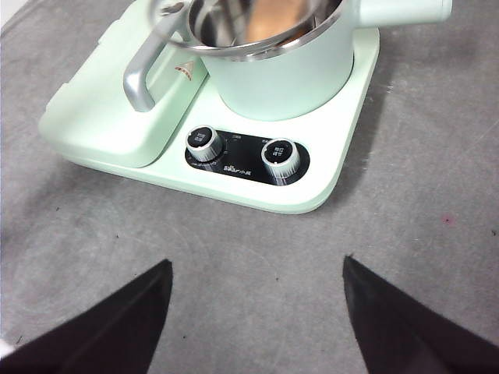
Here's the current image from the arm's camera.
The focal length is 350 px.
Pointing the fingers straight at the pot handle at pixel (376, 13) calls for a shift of 111 mm to the right and 102 mm up.
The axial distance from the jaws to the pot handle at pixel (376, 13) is 255 mm.
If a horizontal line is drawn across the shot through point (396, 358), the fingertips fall above it.
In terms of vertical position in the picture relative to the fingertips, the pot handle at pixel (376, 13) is further up.
